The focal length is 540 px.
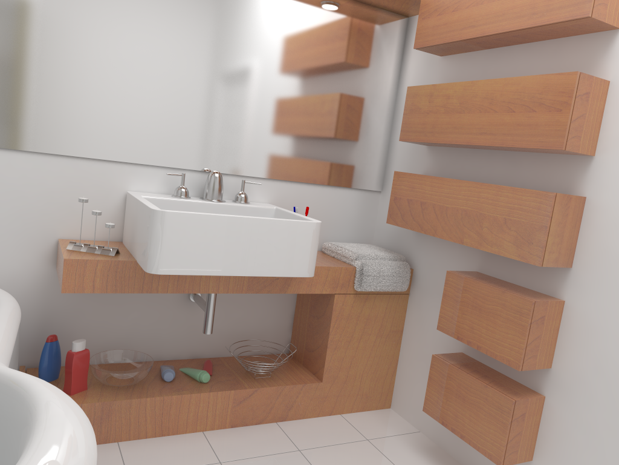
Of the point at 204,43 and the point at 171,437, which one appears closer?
the point at 171,437

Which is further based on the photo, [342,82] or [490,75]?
[342,82]

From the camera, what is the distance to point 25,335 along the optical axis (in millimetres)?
2158

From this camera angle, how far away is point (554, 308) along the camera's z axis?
6.00ft

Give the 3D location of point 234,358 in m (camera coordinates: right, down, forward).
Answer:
(-0.36, 0.61, 2.57)

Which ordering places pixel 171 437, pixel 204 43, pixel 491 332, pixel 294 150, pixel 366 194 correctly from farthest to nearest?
1. pixel 366 194
2. pixel 294 150
3. pixel 204 43
4. pixel 171 437
5. pixel 491 332

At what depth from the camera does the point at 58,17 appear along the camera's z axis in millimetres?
2004

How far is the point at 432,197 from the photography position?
2232 mm

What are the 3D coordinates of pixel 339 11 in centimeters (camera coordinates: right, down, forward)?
(14, -104, 253)

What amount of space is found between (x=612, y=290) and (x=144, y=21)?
1.97 m

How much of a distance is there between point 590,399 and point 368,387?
1.05m

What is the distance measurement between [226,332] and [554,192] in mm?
1554

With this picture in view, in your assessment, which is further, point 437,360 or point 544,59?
point 437,360

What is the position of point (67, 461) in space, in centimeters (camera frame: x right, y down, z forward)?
(-38, 36, 83)

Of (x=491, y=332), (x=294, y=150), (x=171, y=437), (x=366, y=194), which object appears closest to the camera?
(x=491, y=332)

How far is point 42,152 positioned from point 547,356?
2.01 metres

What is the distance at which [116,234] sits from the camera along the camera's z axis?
7.38 feet

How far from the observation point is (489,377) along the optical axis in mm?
2008

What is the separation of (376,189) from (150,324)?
4.28 ft

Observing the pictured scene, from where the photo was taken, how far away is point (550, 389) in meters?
1.88

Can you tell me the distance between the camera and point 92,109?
211 cm

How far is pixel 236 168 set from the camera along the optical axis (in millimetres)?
2429

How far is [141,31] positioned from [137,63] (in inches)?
5.0
